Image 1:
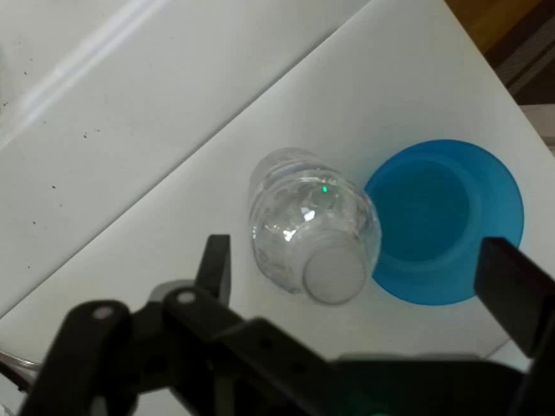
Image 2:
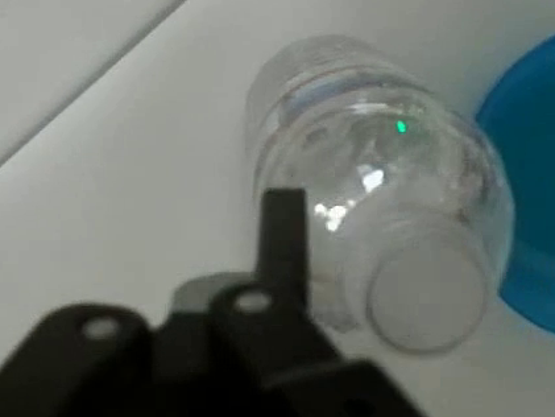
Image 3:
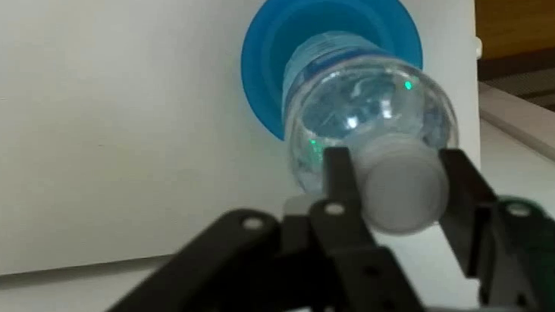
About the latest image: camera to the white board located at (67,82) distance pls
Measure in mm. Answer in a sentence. The white board located at (67,82) lies at roughly 415mm from the camera.
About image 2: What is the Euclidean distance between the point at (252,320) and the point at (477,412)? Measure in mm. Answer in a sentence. The segment joining the point at (252,320) and the point at (477,412) has a length of 319mm.
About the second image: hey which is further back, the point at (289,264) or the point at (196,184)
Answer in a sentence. For the point at (289,264) versus the point at (196,184), the deeper object is the point at (196,184).
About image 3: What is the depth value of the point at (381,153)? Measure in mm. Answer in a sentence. The camera sees the point at (381,153) at a depth of 157mm.
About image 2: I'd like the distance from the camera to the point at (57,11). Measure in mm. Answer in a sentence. Seen from the camera, the point at (57,11) lies at a depth of 368mm.
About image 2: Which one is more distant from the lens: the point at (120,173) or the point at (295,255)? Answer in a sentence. Measured from the camera, the farther of the point at (120,173) and the point at (295,255) is the point at (120,173).
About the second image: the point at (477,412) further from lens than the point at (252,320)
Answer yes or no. Yes.
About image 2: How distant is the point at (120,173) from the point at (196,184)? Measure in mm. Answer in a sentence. The distance from the point at (196,184) to the point at (120,173) is 30mm.
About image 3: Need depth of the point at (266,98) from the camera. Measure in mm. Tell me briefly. The point at (266,98) lies at roughly 384mm from the camera.
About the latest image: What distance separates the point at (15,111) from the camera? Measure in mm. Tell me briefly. Measured from the camera, the point at (15,111) is 422mm away.
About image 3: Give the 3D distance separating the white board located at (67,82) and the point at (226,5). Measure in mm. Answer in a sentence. A straight line from the white board located at (67,82) to the point at (226,5) would be 131mm long.
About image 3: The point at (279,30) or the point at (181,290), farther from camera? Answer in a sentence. Ranking the point at (279,30) and the point at (181,290) by depth, the farther comes out as the point at (279,30).
